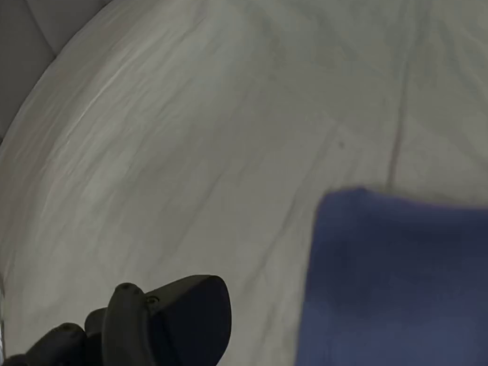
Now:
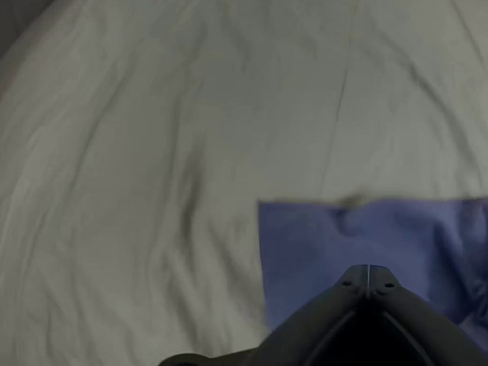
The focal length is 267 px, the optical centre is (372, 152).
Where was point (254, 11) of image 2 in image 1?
out of view
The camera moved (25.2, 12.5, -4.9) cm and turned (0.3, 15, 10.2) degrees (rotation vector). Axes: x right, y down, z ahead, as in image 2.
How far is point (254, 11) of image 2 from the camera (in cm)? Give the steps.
Same point in image 1: out of view, so can't triangulate
Depth: about 32.6 cm
